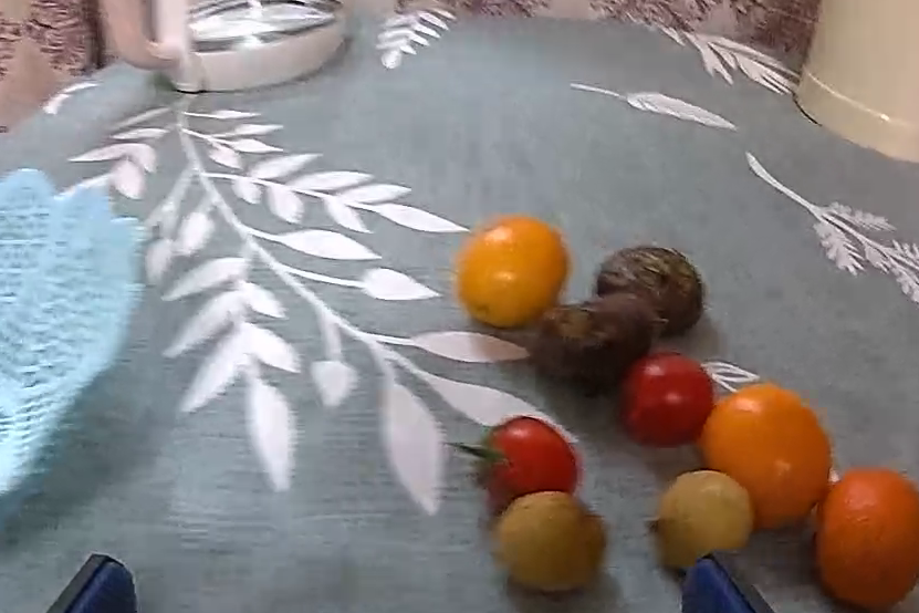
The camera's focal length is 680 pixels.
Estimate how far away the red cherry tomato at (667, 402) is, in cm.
20.7
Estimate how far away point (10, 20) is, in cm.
55.0
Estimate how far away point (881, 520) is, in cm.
14.2
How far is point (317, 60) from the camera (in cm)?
46.1
